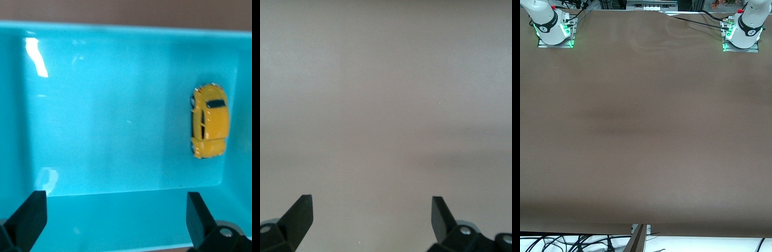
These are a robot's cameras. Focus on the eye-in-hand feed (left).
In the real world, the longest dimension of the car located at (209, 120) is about 10 centimetres.
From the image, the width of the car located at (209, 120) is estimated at 5 centimetres.
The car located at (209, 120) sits 30 centimetres from the camera.
